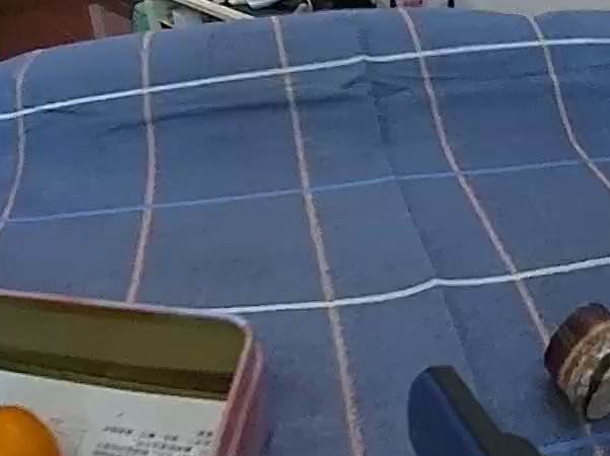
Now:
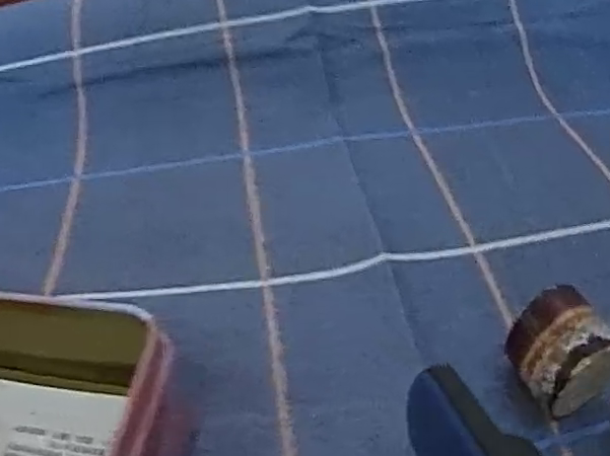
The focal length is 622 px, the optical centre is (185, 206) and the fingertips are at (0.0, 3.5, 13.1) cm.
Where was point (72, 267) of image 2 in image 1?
[148, 286]
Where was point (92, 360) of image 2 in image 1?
[177, 367]
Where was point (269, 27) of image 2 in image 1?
[327, 74]
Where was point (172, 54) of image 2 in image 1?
[236, 96]
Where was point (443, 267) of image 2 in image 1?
[488, 292]
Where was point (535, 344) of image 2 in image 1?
[571, 354]
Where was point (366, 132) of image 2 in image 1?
[416, 172]
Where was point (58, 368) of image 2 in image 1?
[143, 375]
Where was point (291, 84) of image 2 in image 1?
[347, 127]
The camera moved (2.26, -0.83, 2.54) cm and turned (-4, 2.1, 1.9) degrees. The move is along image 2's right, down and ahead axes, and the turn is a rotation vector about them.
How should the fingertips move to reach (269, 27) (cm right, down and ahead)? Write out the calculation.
Same point in image 1: (327, 74)
Lens distortion: too large to triangulate
Depth ≈ 34.5 cm
Right of the camera ≈ 4.8 cm
Down from the camera ≈ -10.3 cm
From the fingertips = (right, down, depth) − fingertips = (4.8, -10.3, 34.5) − (0.0, 3.5, 13.1) = (4.8, -13.8, 21.4) cm
Between the fingers? no
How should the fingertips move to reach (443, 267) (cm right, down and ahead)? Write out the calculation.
Same point in image 1: (488, 292)
Lens distortion: too large to triangulate
Depth ≈ 23.1 cm
Right of the camera ≈ 10.2 cm
Down from the camera ≈ 2.4 cm
From the fingertips = (right, down, depth) − fingertips = (10.2, 2.4, 23.1) − (0.0, 3.5, 13.1) = (10.2, -1.1, 10.0) cm
Between the fingers? no
